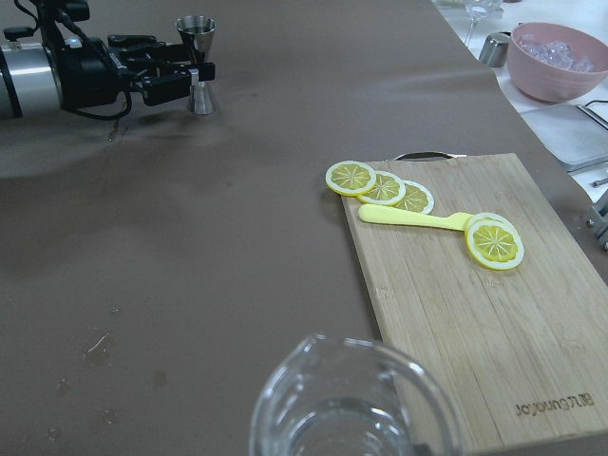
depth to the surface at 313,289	0.432 m
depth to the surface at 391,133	0.604 m
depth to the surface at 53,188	0.493 m
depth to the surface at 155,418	0.344 m
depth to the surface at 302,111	0.623 m
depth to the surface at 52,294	0.408 m
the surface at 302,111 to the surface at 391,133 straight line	0.129 m
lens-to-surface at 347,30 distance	0.794 m
